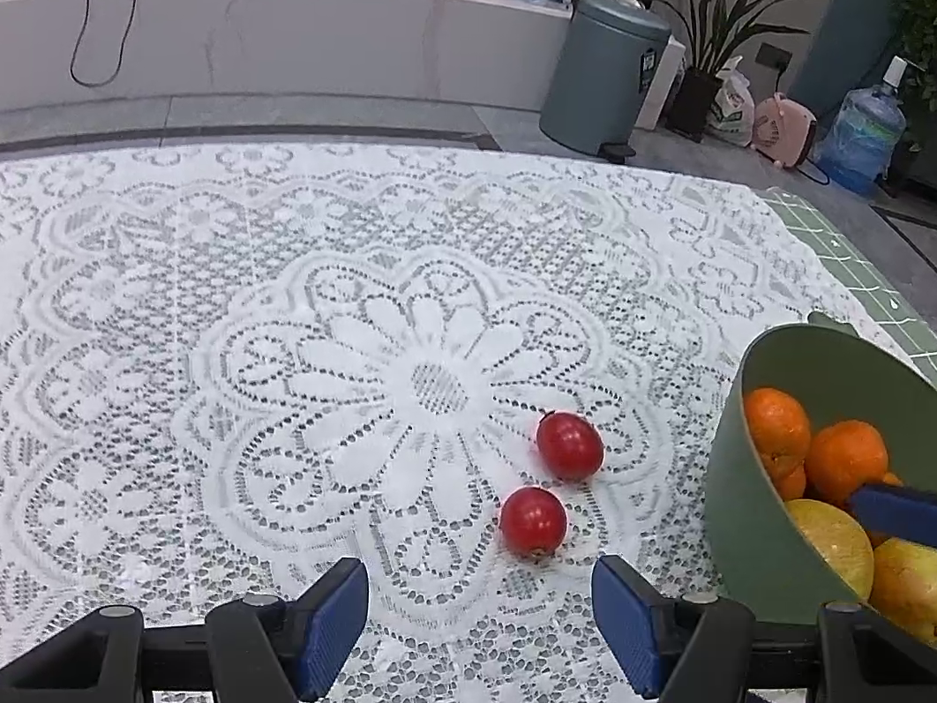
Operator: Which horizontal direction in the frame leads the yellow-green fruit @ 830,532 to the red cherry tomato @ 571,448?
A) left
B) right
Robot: A
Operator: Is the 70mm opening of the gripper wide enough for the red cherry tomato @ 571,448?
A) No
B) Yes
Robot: B
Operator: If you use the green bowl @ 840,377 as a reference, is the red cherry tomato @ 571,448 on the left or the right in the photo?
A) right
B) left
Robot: B
